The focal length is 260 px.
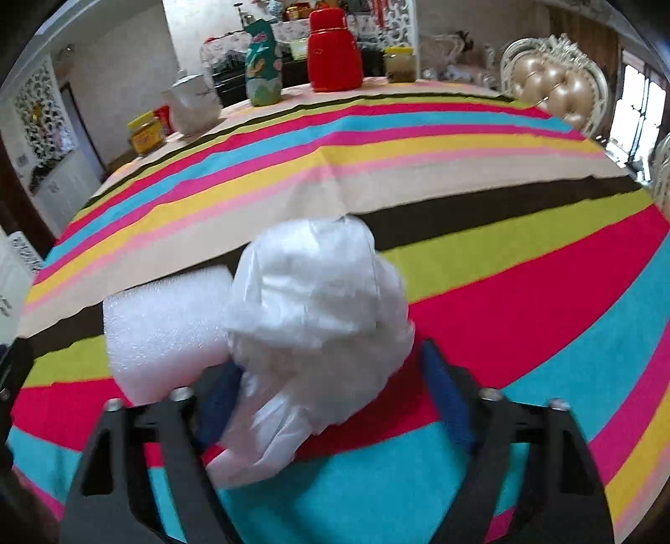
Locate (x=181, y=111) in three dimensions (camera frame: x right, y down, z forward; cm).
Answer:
(-33.6, -35.4, 39.3)

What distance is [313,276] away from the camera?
0.261 ft

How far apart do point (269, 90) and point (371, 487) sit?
27.07 inches

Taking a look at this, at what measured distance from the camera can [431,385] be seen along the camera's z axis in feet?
0.311

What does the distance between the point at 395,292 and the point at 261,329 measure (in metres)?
0.048

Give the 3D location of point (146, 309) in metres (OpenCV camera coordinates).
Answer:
(-0.096, 0.016, 0.104)

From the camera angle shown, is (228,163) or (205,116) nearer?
(228,163)

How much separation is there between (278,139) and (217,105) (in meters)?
0.299

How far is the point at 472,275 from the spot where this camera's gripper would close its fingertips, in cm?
9.6

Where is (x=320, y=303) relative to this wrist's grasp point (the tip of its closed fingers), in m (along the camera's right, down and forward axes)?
(-0.006, -0.028, -0.049)

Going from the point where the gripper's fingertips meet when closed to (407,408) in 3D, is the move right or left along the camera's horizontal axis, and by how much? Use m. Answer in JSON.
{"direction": "right", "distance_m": 0.032}

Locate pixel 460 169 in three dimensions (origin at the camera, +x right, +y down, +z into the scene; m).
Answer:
(0.127, -0.111, 0.229)

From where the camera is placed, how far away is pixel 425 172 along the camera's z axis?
0.229 m

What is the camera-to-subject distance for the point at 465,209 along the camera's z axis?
0.622ft

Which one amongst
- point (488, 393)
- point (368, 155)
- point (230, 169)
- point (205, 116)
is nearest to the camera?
point (488, 393)

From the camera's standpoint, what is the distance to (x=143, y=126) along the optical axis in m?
0.415

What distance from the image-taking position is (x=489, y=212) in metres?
0.185

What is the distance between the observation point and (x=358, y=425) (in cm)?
10.6

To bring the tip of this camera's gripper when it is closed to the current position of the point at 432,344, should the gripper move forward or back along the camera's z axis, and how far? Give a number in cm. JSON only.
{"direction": "back", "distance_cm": 2.5}

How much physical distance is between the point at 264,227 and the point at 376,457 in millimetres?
180

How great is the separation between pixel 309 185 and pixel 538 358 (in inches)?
9.03

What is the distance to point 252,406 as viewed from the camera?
8.6cm

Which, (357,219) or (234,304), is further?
(357,219)

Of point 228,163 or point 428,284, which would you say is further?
point 228,163

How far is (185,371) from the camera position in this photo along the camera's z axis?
0.095 metres

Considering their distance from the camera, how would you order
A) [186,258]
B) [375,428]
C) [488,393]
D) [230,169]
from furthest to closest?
[230,169] → [186,258] → [375,428] → [488,393]

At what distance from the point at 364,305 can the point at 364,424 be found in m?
0.064
